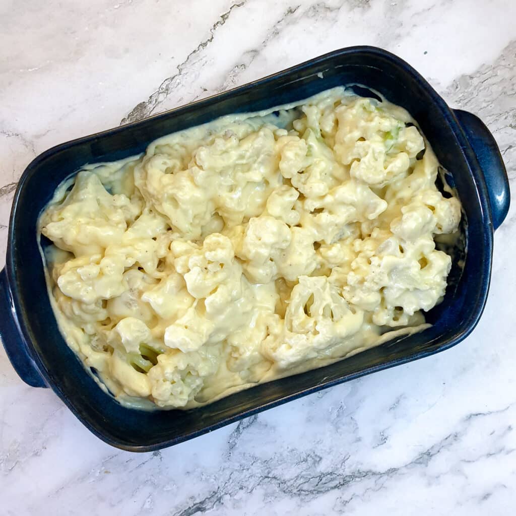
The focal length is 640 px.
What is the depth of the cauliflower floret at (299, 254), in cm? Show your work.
Endpoints: (294, 226), (294, 281)
Physical span ≈ 3.5 cm
Apparent span = 281 − 226 = 55 px
Depth = focal length × physical span ÷ apparent span = 640 × 3.5 ÷ 55 = 40.7 cm
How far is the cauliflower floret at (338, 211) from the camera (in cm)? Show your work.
Endpoints: (303, 227), (375, 193)
Physical span ≈ 5.1 cm
Apparent span = √((375 − 303)² + (227 − 193)²) = 80 px
Depth = focal length × physical span ÷ apparent span = 640 × 5.1 ÷ 80 = 40.8 cm
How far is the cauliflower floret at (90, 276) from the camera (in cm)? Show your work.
Endpoints: (56, 280), (123, 280)
Physical span ≈ 4.1 cm
Apparent span = 123 − 56 = 67 px
Depth = focal length × physical span ÷ apparent span = 640 × 4.1 ÷ 67 = 39.2 cm
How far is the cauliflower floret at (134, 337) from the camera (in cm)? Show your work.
Endpoints: (121, 319), (140, 351)
Physical span ≈ 2.3 cm
Apparent span = √((140 − 121)² + (351 − 319)²) = 37 px
Depth = focal length × physical span ÷ apparent span = 640 × 2.3 ÷ 37 = 39.8 cm
